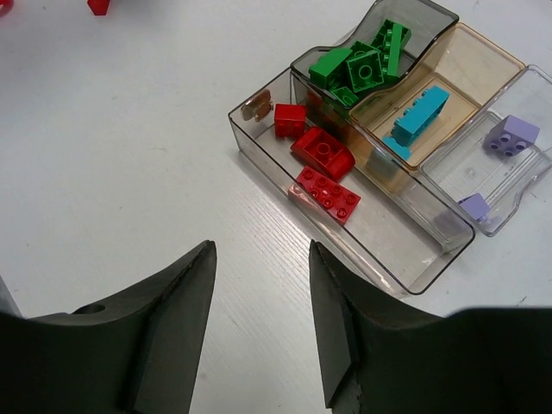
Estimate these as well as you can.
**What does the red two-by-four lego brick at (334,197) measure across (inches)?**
1.0 inches

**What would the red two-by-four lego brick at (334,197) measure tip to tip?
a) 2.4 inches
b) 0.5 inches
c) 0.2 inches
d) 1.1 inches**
a

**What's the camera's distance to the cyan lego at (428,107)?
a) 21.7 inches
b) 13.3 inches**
b

